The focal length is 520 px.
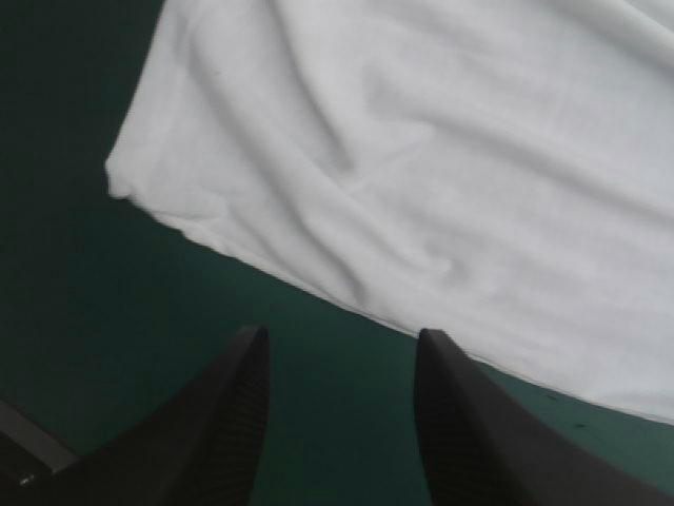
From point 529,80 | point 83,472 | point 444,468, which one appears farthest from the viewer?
point 529,80

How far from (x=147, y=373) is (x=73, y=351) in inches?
1.60

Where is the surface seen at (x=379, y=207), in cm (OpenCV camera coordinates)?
(2.1, -1.0, 24.8)

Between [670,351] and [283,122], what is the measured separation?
21.1cm

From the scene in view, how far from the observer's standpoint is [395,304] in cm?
25.3

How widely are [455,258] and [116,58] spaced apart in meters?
0.188

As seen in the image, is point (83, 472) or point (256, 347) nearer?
point (83, 472)

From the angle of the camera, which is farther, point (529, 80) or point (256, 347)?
point (529, 80)

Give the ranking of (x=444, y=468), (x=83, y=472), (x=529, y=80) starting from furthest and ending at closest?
1. (x=529, y=80)
2. (x=444, y=468)
3. (x=83, y=472)

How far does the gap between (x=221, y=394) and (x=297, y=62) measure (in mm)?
188

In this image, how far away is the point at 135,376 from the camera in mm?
271

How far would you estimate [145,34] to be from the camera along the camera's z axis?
0.813 ft

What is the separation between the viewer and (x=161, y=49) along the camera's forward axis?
0.810 ft

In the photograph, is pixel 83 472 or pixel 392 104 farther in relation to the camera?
pixel 392 104

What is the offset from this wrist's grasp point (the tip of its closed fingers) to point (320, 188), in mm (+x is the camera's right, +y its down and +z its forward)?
(-9, -52, 127)

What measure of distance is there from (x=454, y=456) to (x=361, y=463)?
196 millimetres

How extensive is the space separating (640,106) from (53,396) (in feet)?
1.053

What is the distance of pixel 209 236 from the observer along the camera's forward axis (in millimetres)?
257

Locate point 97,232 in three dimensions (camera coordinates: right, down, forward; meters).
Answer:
(-0.119, 0.002, 0.263)

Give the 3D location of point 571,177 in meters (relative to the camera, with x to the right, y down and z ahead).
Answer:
(0.108, -0.023, 0.240)

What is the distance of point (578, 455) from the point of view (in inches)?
2.85

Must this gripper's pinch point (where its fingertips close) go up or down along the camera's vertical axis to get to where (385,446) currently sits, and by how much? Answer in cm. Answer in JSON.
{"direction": "down", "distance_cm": 7.8}

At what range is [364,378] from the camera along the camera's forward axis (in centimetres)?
26.2

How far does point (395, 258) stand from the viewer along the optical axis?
0.251m

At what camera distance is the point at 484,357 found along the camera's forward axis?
0.255 metres

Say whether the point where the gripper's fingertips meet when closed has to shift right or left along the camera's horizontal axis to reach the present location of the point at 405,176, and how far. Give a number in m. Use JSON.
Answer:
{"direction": "right", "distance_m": 0.032}

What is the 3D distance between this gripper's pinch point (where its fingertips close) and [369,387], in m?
0.148
